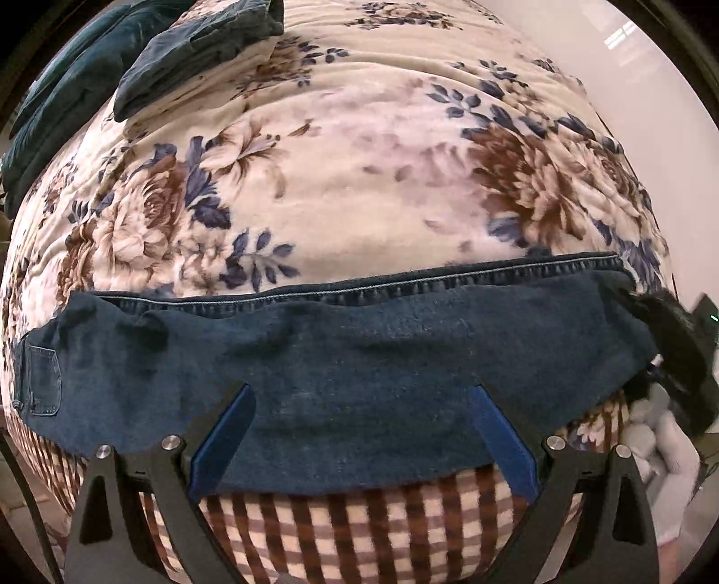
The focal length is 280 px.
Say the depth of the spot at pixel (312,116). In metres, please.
approx. 0.272 m
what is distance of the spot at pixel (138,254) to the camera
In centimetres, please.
approx. 25.1 cm
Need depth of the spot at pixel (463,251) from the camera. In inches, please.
approx. 8.7 in
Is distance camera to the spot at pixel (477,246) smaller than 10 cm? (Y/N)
N
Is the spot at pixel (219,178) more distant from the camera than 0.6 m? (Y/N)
N
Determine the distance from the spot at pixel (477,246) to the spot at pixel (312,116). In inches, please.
approx. 9.3 in
